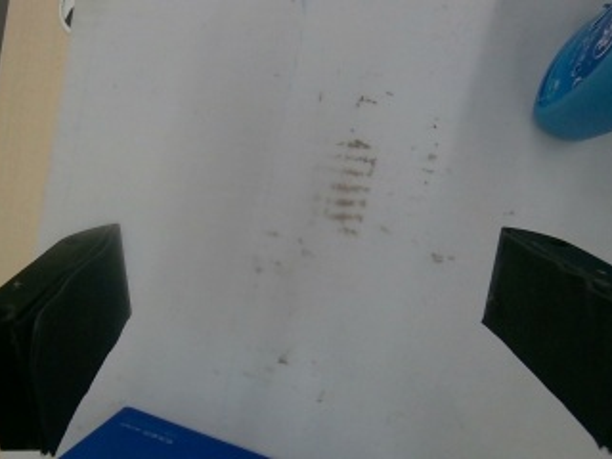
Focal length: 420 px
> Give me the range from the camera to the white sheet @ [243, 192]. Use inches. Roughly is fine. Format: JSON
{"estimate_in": 13}
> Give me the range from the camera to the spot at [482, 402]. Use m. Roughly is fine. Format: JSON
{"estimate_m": 0.32}
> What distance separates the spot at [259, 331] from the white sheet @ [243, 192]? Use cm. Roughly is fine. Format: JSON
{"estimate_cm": 11}
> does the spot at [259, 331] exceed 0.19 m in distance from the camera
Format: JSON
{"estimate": true}
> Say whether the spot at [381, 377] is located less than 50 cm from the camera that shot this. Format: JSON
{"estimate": true}
